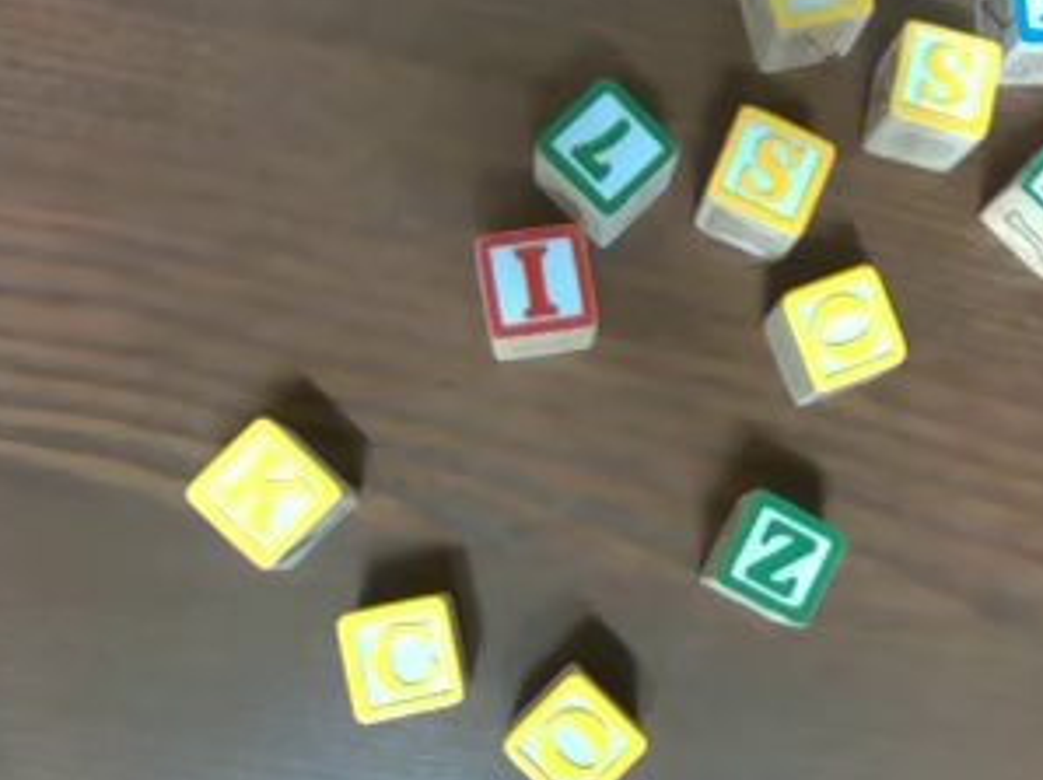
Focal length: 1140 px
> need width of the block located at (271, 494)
3.4 centimetres
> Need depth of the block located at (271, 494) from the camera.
30.4 centimetres
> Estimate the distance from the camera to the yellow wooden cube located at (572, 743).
31.4 centimetres
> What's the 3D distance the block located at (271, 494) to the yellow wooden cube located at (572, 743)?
10.5 centimetres
